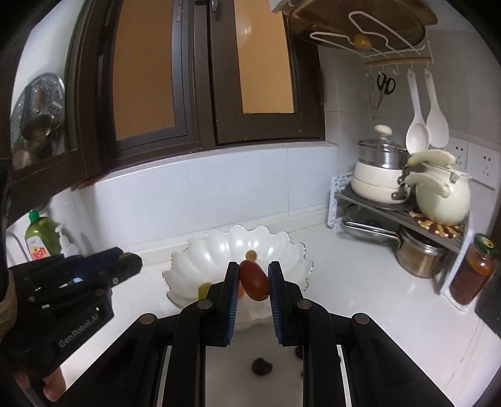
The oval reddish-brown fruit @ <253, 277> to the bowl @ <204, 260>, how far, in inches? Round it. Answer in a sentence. The distance of the oval reddish-brown fruit @ <253, 277> from the bowl @ <204, 260> is about 14 in.
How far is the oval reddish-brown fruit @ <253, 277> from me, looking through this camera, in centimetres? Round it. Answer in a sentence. In this image, the depth of the oval reddish-brown fruit @ <253, 277> is roughly 11 cm.
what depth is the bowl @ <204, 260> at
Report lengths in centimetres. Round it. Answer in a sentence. The bowl @ <204, 260> is at a depth of 43 cm.
